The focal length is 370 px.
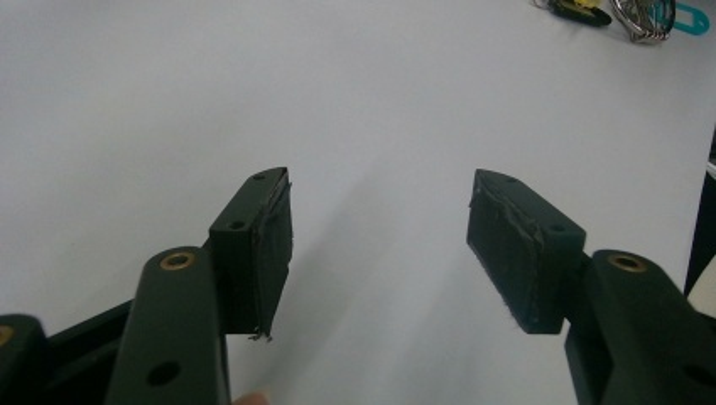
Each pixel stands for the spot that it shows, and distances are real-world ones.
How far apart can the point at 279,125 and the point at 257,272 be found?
10.0 centimetres

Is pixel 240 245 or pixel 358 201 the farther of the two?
pixel 358 201

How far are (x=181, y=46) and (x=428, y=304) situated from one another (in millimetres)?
160

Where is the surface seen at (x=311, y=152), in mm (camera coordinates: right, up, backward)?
(-20, 22, -160)

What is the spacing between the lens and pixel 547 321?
80 millimetres

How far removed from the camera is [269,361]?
121 millimetres

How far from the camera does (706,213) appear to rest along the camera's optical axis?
193 mm

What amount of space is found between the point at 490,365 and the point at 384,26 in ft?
0.585

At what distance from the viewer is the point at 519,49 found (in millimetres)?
222

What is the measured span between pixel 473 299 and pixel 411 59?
0.128 m

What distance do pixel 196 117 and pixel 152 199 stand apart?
0.134 feet

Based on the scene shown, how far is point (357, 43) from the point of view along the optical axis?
195 mm

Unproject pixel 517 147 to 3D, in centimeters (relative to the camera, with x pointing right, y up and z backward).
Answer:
(8.1, 2.8, -18.6)

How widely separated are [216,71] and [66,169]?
73mm

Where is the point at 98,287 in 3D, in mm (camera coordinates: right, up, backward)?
(-86, -28, -120)

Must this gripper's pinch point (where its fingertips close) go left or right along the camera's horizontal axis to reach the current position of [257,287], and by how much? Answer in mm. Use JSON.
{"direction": "left", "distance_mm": 26}

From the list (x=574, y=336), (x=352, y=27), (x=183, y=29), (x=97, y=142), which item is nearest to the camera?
(x=574, y=336)

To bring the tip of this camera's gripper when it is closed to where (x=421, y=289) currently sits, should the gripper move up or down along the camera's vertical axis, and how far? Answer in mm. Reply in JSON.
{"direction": "down", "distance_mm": 38}

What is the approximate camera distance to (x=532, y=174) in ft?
0.591

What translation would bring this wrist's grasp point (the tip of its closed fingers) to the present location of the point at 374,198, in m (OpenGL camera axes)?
(0.002, -0.003, -0.048)

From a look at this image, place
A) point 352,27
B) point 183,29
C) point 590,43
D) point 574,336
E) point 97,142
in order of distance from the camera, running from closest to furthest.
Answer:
1. point 574,336
2. point 97,142
3. point 183,29
4. point 352,27
5. point 590,43

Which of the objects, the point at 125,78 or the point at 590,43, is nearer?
the point at 125,78

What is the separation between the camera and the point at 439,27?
0.215 metres

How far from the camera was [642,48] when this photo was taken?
0.251 meters

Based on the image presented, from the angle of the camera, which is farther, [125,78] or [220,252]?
[125,78]

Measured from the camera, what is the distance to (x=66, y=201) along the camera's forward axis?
0.426 ft

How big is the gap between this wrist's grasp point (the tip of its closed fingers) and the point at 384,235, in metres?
0.046
